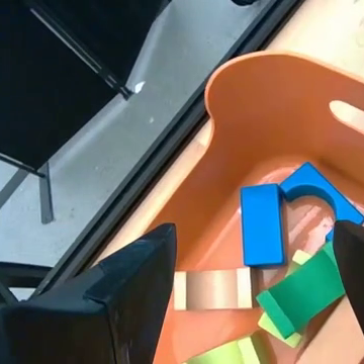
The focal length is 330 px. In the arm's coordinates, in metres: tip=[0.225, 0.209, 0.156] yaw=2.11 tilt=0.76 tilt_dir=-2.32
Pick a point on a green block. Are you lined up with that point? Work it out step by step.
Green block: pixel (301, 291)
Where the gripper would land, going straight down: (285, 276)
Offset right in the picture ≈ 0.010 m
Offset up in the picture ≈ -0.009 m
Picture right, in the arm's axes = (cos(yaw), sin(yaw)) = (cos(2.11), sin(2.11)) = (-0.513, 0.858)
Picture up, in the arm's axes = (-sin(yaw), cos(yaw)) = (-0.858, -0.513)
Move = offset right · picture right + offset up · picture up = 0.010 · (-0.513, 0.858) + (-0.009) · (-0.858, -0.513) = (0.003, 0.013) m
Goal = tip + move = (0.225, 0.209) + (0.003, 0.013) = (0.228, 0.222) m
Distance to move = √(0.003² + 0.013²) = 0.013 m
Lined up (within 0.02 m)? 0.013 < 0.02, so yes
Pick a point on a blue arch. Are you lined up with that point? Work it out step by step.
Blue arch: pixel (320, 191)
Where the gripper would land, going straight down: (285, 276)
Offset right in the picture ≈ 0.029 m
Offset up in the picture ≈ 0.063 m
Picture right, in the arm's axes = (cos(yaw), sin(yaw)) = (cos(2.11), sin(2.11)) = (-0.513, 0.858)
Picture up, in the arm's axes = (-sin(yaw), cos(yaw)) = (-0.858, -0.513)
Move = offset right · picture right + offset up · picture up = 0.029 · (-0.513, 0.858) + 0.063 · (-0.858, -0.513) = (-0.069, -0.007) m
Goal = tip + move = (0.225, 0.209) + (-0.069, -0.007) = (0.156, 0.202) m
Distance to move = √((-0.069)² + (-0.007)²) = 0.069 m
Lined up (within 0.02 m)? 0.069 ≥ 0.02, so no
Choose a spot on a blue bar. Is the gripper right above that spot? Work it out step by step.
Blue bar: pixel (261, 224)
Where the gripper would land, going straight down: (285, 276)
Offset right in the picture ≈ -0.017 m
Offset up in the picture ≈ 0.039 m
Picture right, in the arm's axes = (cos(yaw), sin(yaw)) = (cos(2.11), sin(2.11)) = (-0.513, 0.858)
Picture up, in the arm's axes = (-sin(yaw), cos(yaw)) = (-0.858, -0.513)
Move = offset right · picture right + offset up · picture up = -0.017 · (-0.513, 0.858) + 0.039 · (-0.858, -0.513) = (-0.025, -0.035) m
Goal = tip + move = (0.225, 0.209) + (-0.025, -0.035) = (0.200, 0.174) m
Distance to move = √((-0.025)² + (-0.035)²) = 0.043 m
Lined up (within 0.02 m)? 0.043 ≥ 0.02, so no
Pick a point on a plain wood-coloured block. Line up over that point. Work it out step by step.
Plain wood-coloured block: pixel (211, 290)
Where the gripper would land, going straight down: (285, 276)
Offset right in the picture ≈ -0.058 m
Offset up in the picture ≈ -0.006 m
Picture right, in the arm's axes = (cos(yaw), sin(yaw)) = (cos(2.11), sin(2.11)) = (-0.513, 0.858)
Picture up, in the arm's axes = (-sin(yaw), cos(yaw)) = (-0.858, -0.513)
Move = offset right · picture right + offset up · picture up = -0.058 · (-0.513, 0.858) + (-0.006) · (-0.858, -0.513) = (0.035, -0.047) m
Goal = tip + move = (0.225, 0.209) + (0.035, -0.047) = (0.260, 0.162) m
Distance to move = √(0.035² + (-0.047)²) = 0.059 m
Lined up to begin with (within 0.02 m)? 0.059 ≥ 0.02, so no
